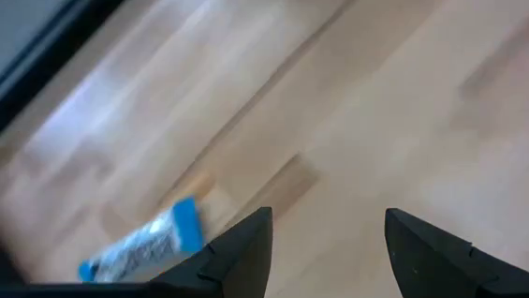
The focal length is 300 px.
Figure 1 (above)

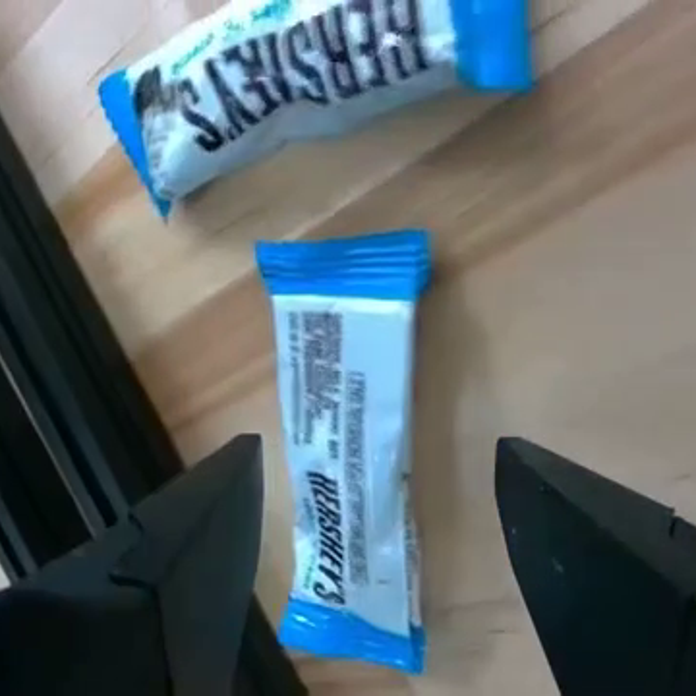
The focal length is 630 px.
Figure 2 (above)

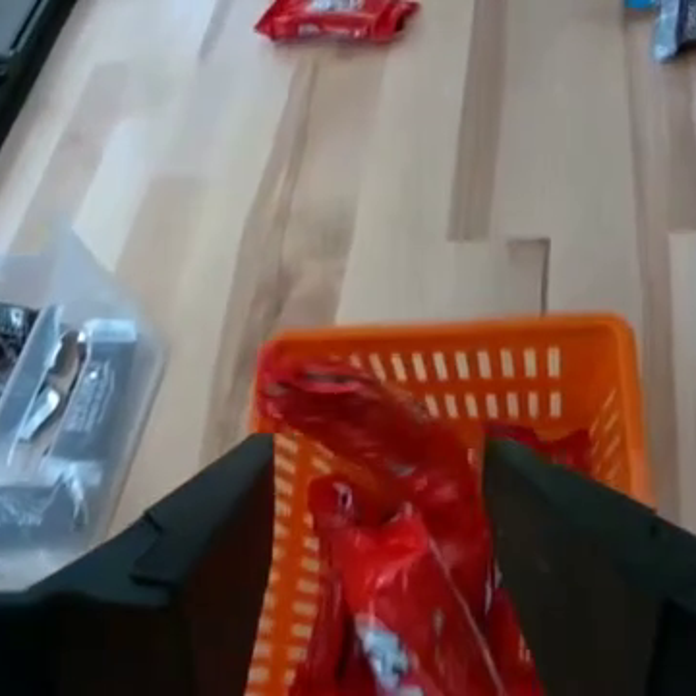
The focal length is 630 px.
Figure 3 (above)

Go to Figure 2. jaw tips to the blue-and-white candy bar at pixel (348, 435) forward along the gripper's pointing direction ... 17 mm
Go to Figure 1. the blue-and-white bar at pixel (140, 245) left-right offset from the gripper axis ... left by 115 mm
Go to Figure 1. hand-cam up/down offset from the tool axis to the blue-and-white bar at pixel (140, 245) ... down by 59 mm
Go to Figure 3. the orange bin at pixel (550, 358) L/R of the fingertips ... right
